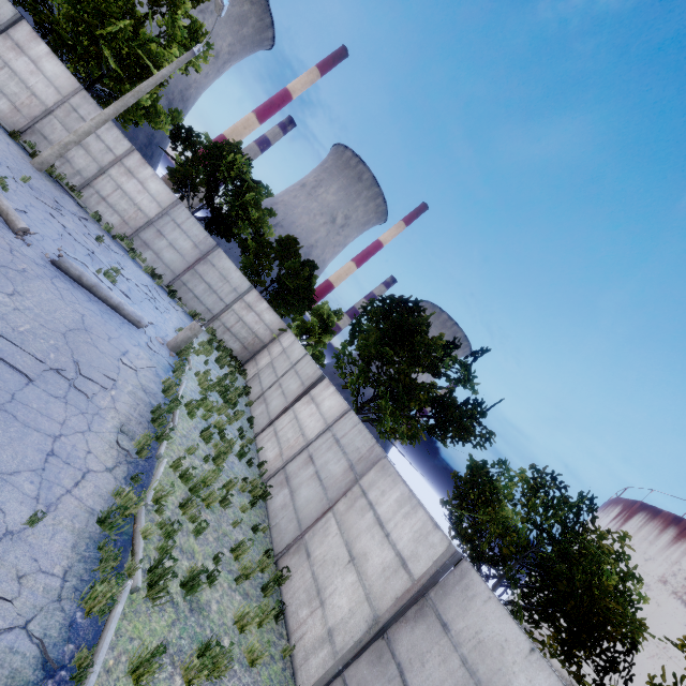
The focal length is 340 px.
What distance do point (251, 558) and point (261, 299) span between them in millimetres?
15397

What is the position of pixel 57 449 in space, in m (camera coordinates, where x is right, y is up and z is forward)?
(-4.46, -1.67, 5.36)

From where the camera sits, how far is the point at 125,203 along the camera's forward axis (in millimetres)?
17375

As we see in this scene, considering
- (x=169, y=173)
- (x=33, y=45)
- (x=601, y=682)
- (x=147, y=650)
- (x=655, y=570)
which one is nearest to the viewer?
(x=147, y=650)

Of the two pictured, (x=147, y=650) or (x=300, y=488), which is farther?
(x=300, y=488)

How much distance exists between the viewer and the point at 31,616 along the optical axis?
3.60 metres

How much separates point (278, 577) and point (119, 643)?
162 inches

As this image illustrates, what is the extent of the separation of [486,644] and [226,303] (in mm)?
18914

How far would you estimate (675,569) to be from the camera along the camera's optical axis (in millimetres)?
48656

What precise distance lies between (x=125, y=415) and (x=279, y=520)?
4.80 m

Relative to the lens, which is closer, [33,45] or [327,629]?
[327,629]

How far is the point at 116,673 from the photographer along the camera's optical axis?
3875mm

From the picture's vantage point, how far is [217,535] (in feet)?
23.6

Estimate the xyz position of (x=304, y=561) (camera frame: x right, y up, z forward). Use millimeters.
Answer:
(-865, -4956, 7793)

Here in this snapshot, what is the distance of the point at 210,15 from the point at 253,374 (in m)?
87.2

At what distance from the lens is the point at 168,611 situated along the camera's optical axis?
499 cm

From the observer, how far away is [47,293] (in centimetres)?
838

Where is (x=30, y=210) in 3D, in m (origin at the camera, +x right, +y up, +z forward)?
(-10.06, 4.26, 11.05)

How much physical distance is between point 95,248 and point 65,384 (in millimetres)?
9655

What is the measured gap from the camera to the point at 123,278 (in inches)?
552

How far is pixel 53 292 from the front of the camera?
8.62m

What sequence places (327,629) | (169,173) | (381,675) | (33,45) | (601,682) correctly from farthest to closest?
(169,173) > (33,45) > (601,682) > (327,629) > (381,675)

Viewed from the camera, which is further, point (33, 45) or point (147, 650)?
point (33, 45)
